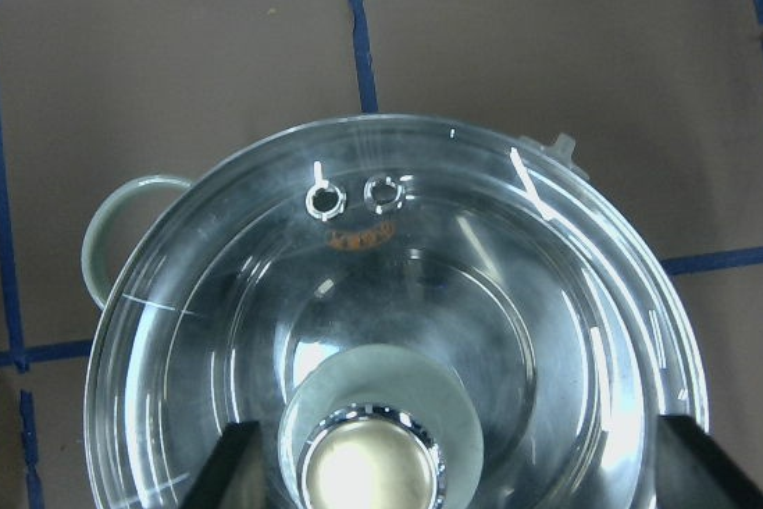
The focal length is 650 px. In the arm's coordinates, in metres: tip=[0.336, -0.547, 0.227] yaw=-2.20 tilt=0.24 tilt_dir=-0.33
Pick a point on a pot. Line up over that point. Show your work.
Pot: at (453, 341)
Where the gripper would land: (454, 387)
Error right in the image ≈ -0.001 m
Error up in the image ≈ 0.003 m
Image right, in the arm's axes = (cos(yaw), sin(yaw)) = (cos(-2.20), sin(-2.20)) = (-0.589, -0.808)
Image up, in the arm's axes = (-sin(yaw), cos(yaw)) = (0.808, -0.589)
Move = error right × image right + error up × image up = -0.001 × (-0.589, -0.808) + 0.003 × (0.808, -0.589) = (0.003, -0.001) m
Target = tip + move = (0.336, -0.547) + (0.003, -0.001) = (0.339, -0.548) m
Length of the move = √(0.003² + (-0.001)²) = 0.003 m
Already lined up (within 0.02 m)? 0.003 < 0.02, so yes
